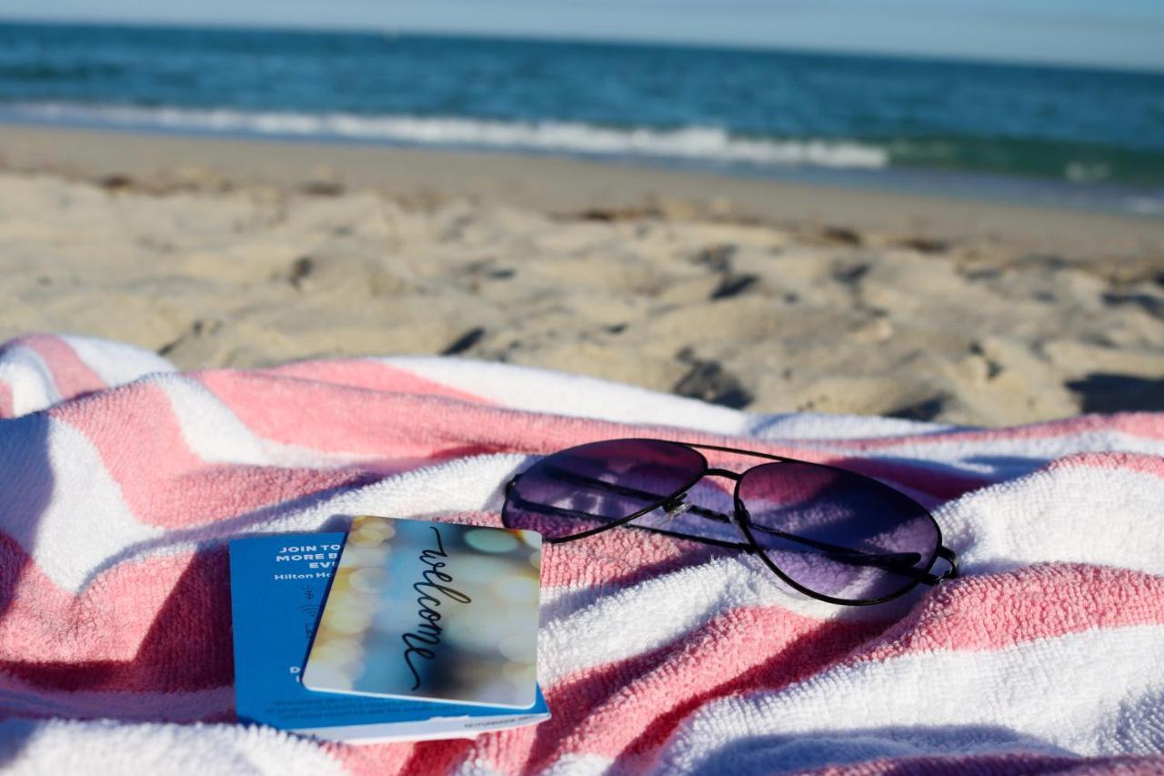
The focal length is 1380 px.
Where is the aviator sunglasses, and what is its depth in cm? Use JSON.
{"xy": [760, 513], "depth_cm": 43.0}
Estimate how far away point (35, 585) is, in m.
0.369
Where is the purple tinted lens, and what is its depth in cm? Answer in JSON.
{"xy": [837, 530], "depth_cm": 41.6}
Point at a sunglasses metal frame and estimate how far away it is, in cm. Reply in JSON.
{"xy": [743, 522], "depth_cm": 40.5}
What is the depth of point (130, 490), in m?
0.412
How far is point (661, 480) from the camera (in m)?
0.429
